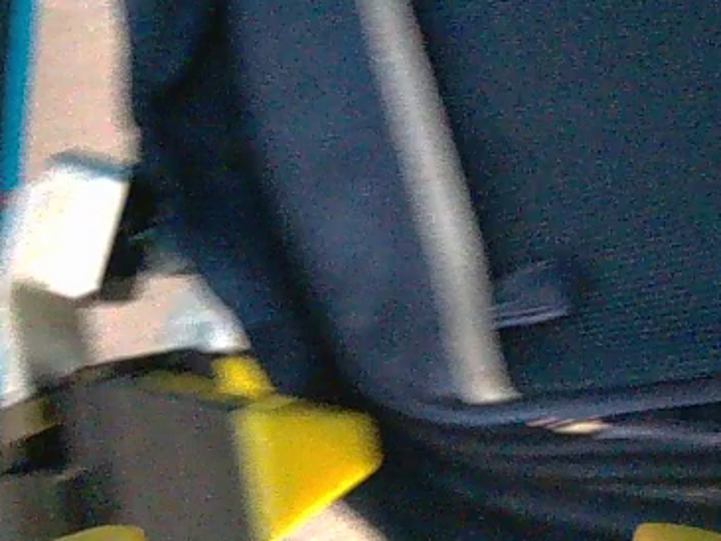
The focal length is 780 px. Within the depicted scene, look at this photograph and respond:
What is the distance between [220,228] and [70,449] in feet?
0.27

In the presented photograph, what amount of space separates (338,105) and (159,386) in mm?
86

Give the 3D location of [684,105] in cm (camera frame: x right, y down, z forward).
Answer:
(6.2, -3.1, 14.6)

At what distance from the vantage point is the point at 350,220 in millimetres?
206

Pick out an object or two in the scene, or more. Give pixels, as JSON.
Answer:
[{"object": "bag", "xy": [650, 91]}]

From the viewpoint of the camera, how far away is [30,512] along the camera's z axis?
0.652 feet

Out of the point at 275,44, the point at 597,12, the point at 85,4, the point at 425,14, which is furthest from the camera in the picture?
the point at 85,4

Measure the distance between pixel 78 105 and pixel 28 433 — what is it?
404 millimetres

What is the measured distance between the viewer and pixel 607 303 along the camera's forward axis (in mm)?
161

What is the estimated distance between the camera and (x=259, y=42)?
23.0 cm

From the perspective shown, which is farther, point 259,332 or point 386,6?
point 259,332

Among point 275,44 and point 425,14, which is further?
point 275,44

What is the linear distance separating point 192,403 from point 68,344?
0.07m

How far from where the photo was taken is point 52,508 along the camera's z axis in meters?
0.20

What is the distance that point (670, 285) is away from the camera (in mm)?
151

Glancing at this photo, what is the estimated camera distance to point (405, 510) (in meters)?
0.21

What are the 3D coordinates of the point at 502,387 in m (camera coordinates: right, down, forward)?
(0.033, 0.027, 0.176)

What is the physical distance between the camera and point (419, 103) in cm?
18.4
